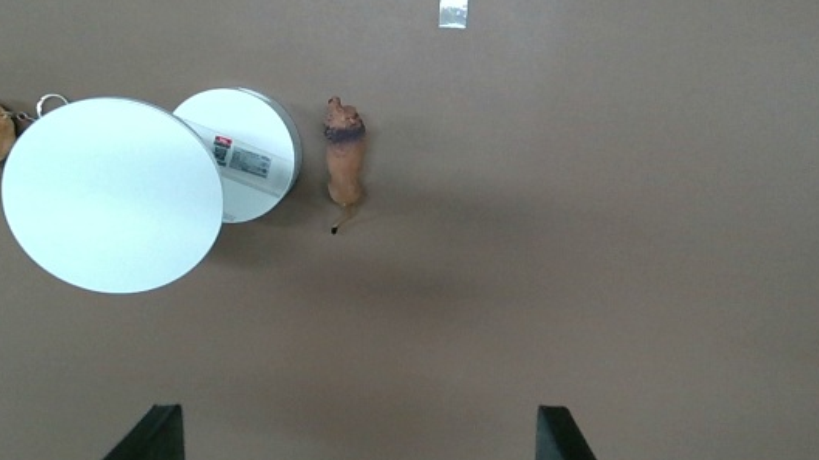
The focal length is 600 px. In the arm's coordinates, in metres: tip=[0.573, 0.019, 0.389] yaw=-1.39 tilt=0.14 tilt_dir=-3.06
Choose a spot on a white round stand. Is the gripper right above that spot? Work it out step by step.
White round stand: at (243, 154)
Spot straight below the gripper: (393, 163)
Offset right in the picture ≈ -0.131 m
Offset up in the picture ≈ 0.017 m
Picture right, in the arm's axes = (cos(yaw), sin(yaw)) = (cos(-1.39), sin(-1.39)) = (0.180, -0.984)
Picture up, in the arm's axes = (-sin(yaw), cos(yaw)) = (0.984, 0.180)
Move = offset right × picture right + offset up × picture up = -0.131 × (0.180, -0.984) + 0.017 × (0.984, 0.180) = (-0.007, 0.132) m
Target = tip + move = (0.573, 0.019) + (-0.007, 0.132) = (0.566, 0.151) m
Distance to move = √((-0.007)² + 0.132²) = 0.132 m
Lined up (within 0.02 m)? 0.132 ≥ 0.02, so no
